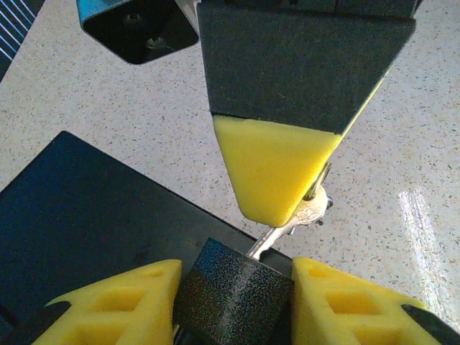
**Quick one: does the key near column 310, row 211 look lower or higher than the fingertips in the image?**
Higher.

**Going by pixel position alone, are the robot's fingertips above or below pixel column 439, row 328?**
Above.

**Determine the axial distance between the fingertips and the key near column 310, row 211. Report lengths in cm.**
1.7 centimetres.

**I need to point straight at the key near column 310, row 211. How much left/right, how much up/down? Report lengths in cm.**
Right 2.8 centimetres, then up 1.4 centimetres.

